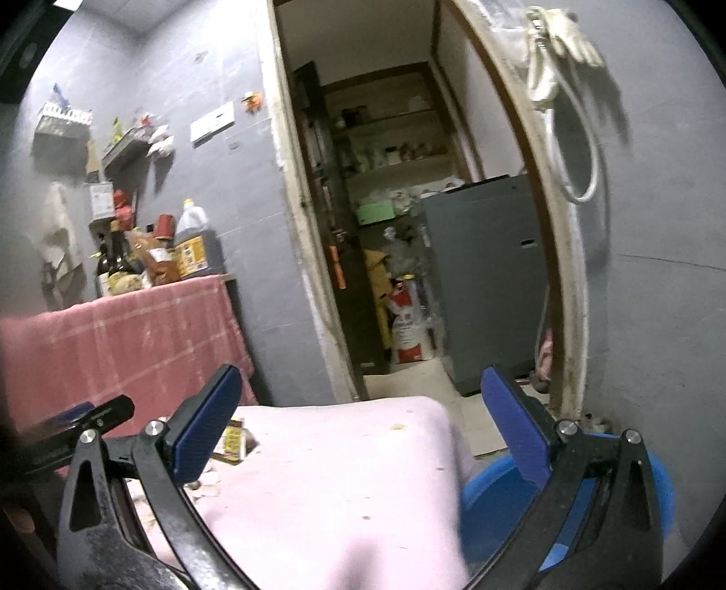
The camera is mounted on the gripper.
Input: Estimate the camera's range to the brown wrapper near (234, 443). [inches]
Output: The depth is 11.2in.
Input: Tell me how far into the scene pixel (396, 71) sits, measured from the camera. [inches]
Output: About 65.6in.
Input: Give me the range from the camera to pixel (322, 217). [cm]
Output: I'd estimate 81.3cm.
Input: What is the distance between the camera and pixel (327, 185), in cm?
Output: 149.7cm, roughly.
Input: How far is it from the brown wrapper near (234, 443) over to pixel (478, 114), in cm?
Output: Somewhere around 177.3cm.
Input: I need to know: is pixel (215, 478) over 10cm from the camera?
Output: Yes.
